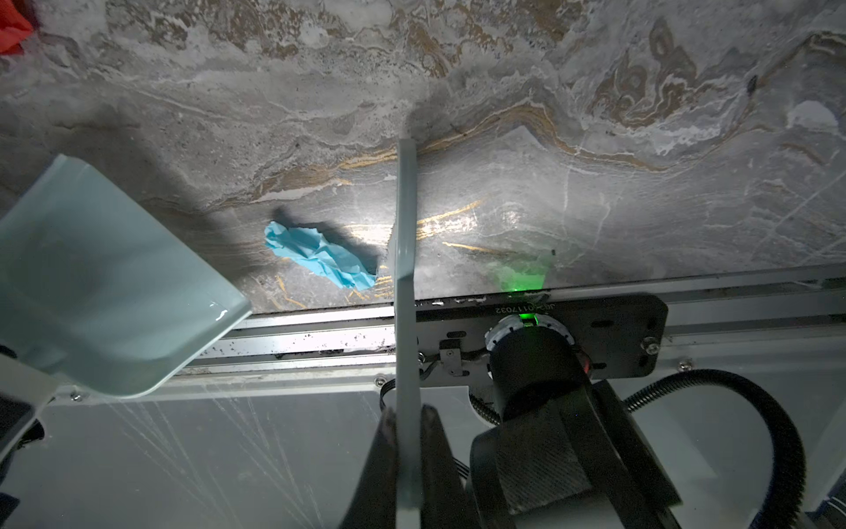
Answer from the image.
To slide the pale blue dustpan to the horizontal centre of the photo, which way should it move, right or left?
right
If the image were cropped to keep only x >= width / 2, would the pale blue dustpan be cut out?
yes
